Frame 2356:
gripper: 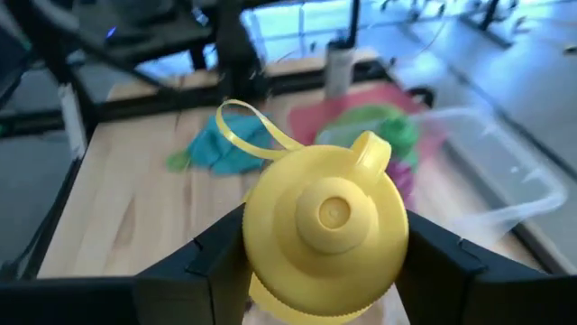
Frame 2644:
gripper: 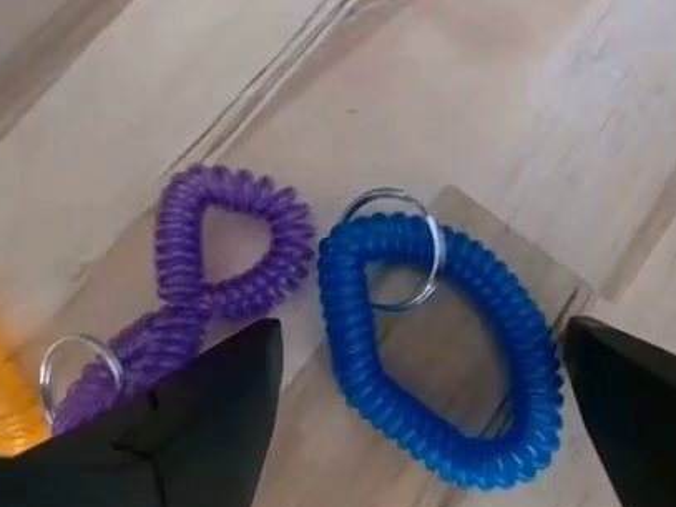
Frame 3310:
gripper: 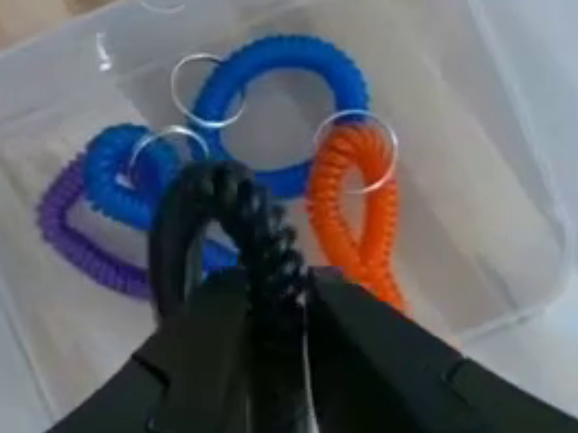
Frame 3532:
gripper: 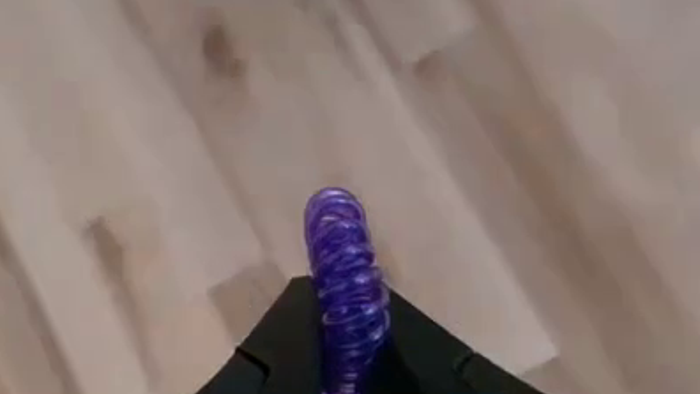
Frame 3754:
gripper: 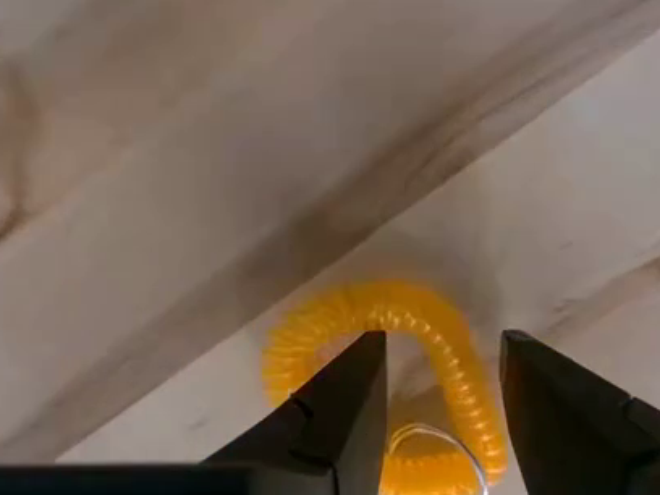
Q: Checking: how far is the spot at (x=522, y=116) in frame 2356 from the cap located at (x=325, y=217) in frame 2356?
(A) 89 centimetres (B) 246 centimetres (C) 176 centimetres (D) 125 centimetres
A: B
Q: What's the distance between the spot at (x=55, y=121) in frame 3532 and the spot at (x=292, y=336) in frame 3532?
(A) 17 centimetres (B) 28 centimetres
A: B
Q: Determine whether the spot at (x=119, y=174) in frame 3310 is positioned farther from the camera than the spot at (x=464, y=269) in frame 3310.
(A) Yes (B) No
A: B
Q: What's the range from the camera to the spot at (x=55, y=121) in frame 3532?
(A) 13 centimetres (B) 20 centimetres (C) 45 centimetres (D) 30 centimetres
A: D
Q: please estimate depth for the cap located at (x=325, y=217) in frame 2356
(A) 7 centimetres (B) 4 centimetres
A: A
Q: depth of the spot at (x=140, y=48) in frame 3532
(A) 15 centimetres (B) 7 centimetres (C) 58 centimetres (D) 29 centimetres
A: D
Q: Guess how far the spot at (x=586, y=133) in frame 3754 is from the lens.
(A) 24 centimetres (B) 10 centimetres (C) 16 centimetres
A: B
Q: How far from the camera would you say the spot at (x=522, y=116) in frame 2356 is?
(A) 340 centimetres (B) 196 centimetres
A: B
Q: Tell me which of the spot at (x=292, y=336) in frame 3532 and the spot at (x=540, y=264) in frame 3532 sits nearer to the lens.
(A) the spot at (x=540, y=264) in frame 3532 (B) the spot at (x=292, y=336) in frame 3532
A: B
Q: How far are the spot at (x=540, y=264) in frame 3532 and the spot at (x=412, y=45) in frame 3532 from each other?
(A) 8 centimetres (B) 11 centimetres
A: B
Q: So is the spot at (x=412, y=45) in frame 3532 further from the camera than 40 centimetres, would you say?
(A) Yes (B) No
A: B
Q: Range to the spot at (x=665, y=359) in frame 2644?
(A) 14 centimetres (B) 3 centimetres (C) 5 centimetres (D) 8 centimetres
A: D
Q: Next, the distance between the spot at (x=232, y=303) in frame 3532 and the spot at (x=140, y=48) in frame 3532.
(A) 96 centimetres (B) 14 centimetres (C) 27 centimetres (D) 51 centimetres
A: B
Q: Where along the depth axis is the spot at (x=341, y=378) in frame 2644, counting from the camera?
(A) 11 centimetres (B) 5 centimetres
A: A
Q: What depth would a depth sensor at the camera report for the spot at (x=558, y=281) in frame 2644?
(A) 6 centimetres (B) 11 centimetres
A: B
